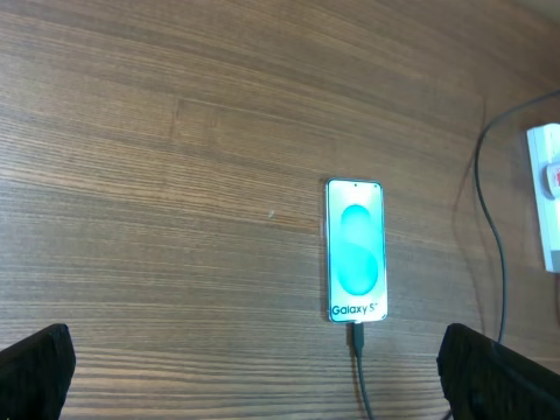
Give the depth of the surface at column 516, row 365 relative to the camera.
7.2 cm
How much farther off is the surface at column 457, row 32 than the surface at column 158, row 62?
18.0 cm
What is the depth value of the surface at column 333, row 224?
39.0 cm
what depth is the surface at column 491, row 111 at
53.0 cm
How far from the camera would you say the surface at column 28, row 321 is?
27.3 cm
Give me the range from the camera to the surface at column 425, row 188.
45.9 cm
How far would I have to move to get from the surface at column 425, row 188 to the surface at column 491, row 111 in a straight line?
17.5 cm
